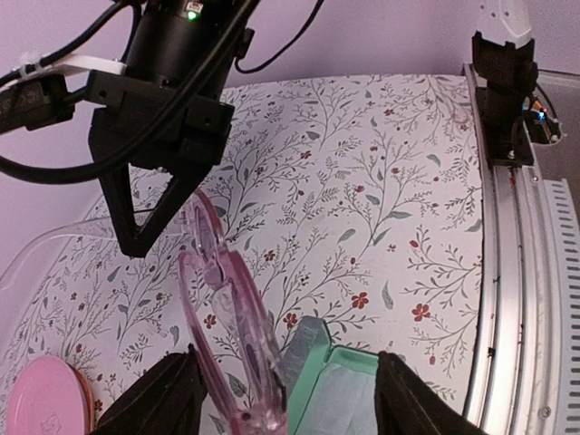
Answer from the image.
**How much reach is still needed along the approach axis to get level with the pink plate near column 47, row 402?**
0.078 m

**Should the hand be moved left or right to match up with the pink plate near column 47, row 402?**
Left

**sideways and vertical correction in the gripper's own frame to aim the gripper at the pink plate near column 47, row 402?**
Left: 0.334 m and down: 0.272 m

